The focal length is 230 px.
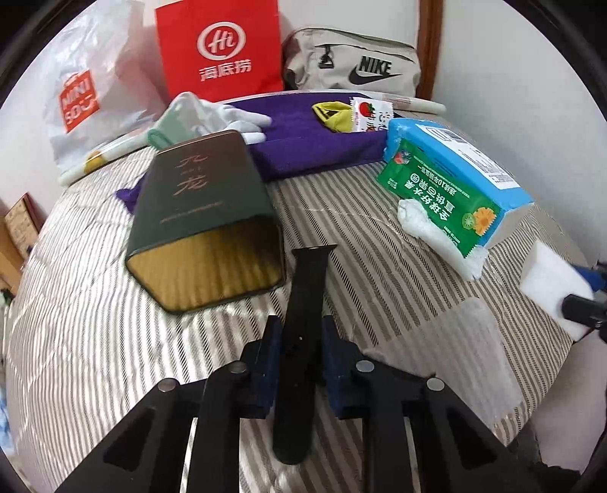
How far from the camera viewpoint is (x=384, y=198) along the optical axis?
0.674ft

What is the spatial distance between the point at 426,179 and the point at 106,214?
13.55 inches

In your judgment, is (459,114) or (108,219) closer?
(108,219)

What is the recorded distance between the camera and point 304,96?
326mm

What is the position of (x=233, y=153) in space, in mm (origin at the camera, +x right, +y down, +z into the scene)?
(-42, -70, 133)

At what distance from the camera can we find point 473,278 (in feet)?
0.49

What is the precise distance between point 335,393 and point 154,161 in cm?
18.6

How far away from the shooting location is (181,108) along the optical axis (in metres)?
0.19

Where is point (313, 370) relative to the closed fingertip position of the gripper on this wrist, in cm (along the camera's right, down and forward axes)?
(0.8, 2.1, -1.8)

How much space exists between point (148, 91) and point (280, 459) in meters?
0.53

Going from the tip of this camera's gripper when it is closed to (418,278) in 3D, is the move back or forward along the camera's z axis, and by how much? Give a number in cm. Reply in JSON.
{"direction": "forward", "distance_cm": 2.1}

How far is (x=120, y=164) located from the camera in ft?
0.92

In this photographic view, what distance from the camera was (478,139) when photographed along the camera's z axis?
45.4 centimetres

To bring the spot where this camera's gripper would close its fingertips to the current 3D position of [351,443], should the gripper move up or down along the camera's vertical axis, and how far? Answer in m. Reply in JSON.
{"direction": "down", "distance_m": 0.058}

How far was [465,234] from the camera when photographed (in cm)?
14.8

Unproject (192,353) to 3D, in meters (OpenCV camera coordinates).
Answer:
(-0.063, 0.053, 0.120)

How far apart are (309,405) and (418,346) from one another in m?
0.07

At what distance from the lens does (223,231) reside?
95mm

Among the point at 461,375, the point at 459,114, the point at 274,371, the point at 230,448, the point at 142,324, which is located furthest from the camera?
the point at 459,114

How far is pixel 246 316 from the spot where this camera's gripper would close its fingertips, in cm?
3.2

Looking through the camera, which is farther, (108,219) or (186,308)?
(108,219)

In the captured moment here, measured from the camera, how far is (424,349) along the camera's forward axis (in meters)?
0.12

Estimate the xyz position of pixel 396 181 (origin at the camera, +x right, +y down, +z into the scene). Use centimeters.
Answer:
(9.6, -8.2, 20.8)

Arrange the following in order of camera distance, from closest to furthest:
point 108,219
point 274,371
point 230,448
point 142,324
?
point 230,448
point 274,371
point 142,324
point 108,219

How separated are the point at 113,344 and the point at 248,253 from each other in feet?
0.40

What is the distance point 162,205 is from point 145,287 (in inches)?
1.73

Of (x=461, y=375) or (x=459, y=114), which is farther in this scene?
(x=459, y=114)
